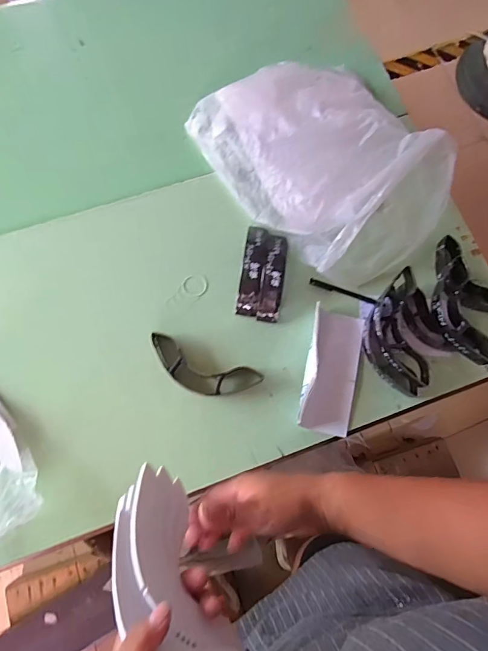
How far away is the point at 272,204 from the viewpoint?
2.282ft

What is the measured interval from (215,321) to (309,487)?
0.371 m

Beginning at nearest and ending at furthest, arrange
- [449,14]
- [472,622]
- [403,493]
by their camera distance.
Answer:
[472,622]
[403,493]
[449,14]

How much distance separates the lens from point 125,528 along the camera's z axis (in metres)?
0.343

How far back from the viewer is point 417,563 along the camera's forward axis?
0.344m

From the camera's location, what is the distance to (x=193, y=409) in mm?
676

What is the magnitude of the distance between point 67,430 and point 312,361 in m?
0.420

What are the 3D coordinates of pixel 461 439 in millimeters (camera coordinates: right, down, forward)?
(890, 468, 1628)

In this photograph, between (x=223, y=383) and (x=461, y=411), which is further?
(x=461, y=411)

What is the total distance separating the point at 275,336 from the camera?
26.58 inches

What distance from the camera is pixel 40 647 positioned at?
1.093 meters

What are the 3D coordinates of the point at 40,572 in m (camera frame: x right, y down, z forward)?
(-0.592, 0.718, 1.155)

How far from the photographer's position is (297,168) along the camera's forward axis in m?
0.671

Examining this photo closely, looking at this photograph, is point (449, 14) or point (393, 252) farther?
point (449, 14)

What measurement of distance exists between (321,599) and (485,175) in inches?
68.37

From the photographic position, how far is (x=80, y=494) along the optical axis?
643 millimetres

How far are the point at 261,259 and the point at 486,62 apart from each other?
1538mm

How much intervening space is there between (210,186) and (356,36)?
1.464ft

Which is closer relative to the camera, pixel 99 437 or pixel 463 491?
pixel 463 491

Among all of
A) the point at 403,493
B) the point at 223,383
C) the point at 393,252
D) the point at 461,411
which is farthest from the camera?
the point at 461,411

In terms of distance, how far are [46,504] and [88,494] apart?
0.202 ft

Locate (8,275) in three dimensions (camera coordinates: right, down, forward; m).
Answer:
(-0.390, -0.084, 0.660)

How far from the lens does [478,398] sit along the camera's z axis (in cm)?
141.2
